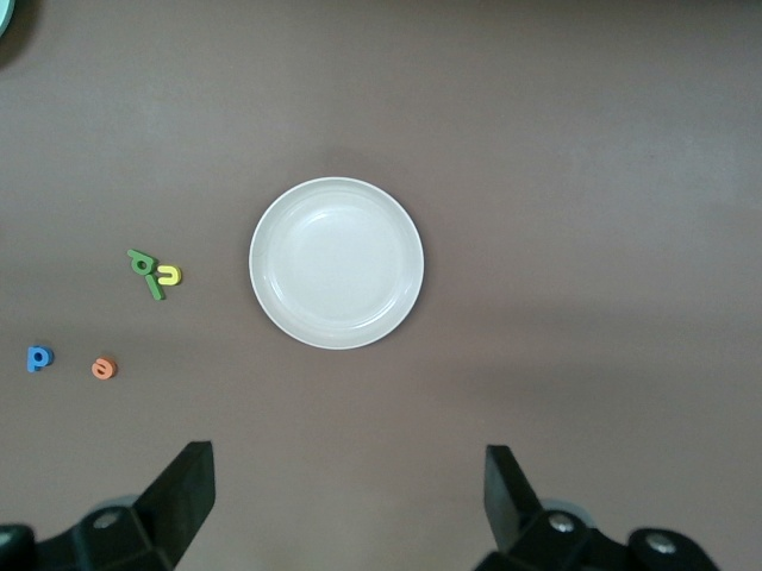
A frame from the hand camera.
### How far away along the pointing direction is the beige plate at (x=337, y=264) from the gripper fingertips (cm)? Tell me briefly.
The beige plate at (x=337, y=264): 39.0 cm.

### how far left right up down to get on the beige plate at (x=337, y=264)
I need it in cm. Answer in a sentence.
Go 4.0 cm left and 4.2 cm up.

